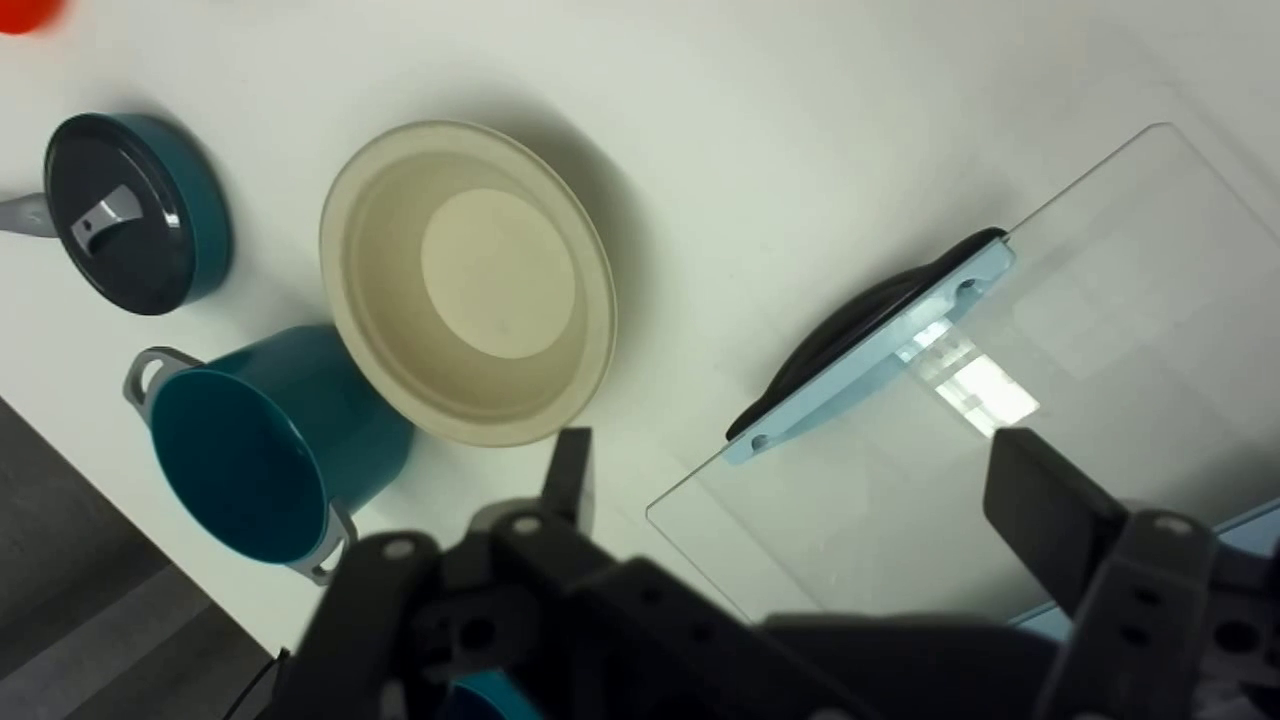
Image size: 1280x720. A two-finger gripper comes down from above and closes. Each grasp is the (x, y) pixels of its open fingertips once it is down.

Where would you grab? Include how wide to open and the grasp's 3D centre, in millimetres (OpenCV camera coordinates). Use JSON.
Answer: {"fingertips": [[398, 111], [455, 214]], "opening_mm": 53, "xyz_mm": [-103, -94, 352]}

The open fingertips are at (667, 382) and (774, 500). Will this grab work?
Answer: No

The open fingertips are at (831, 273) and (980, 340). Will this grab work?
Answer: Yes

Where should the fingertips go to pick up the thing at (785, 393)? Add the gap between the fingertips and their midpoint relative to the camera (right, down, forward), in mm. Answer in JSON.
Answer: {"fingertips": [[821, 293], [881, 372]], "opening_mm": 41, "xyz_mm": [85, -11, 299]}

